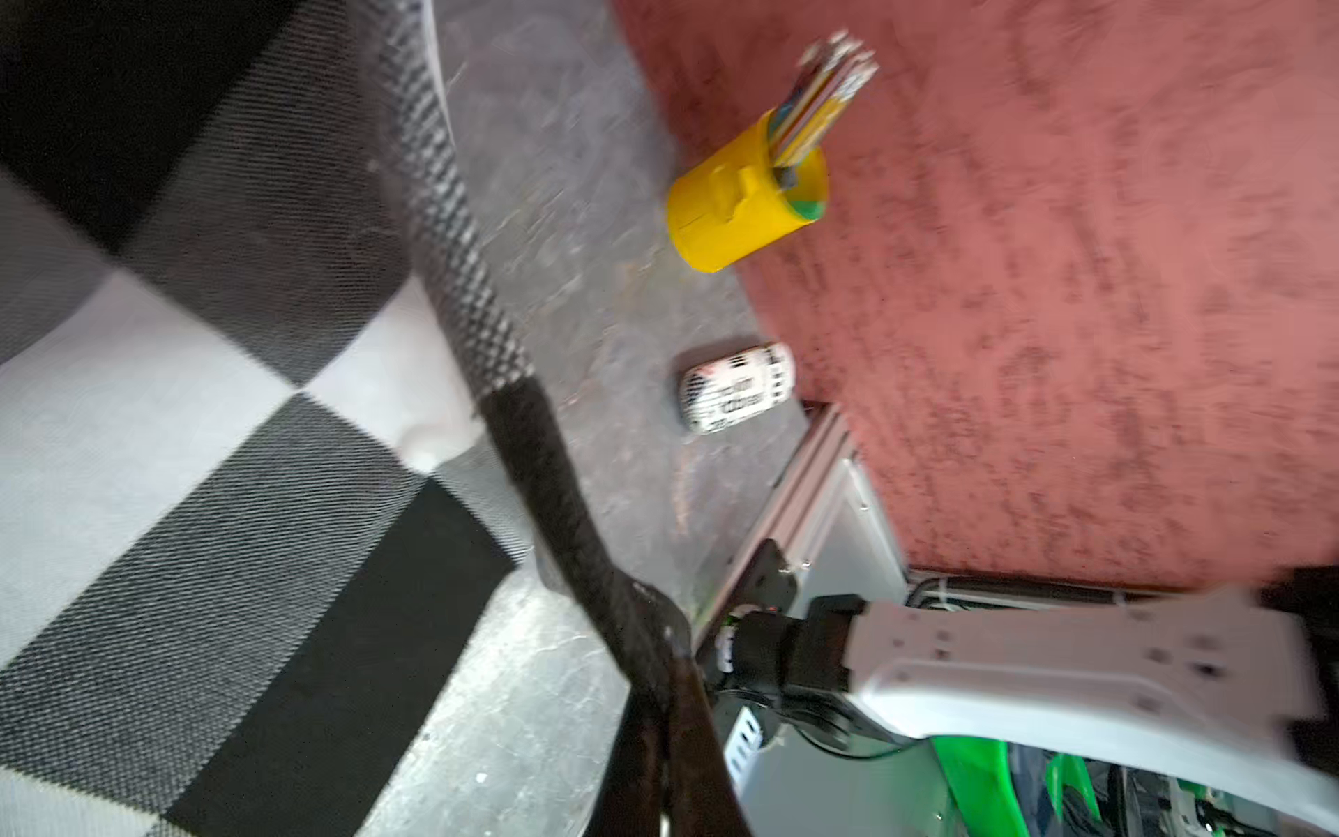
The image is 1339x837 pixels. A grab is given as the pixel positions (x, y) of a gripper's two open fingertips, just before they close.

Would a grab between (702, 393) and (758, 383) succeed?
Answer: No

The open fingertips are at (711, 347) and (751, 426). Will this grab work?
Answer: Yes

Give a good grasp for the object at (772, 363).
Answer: [[721, 347], [742, 427]]

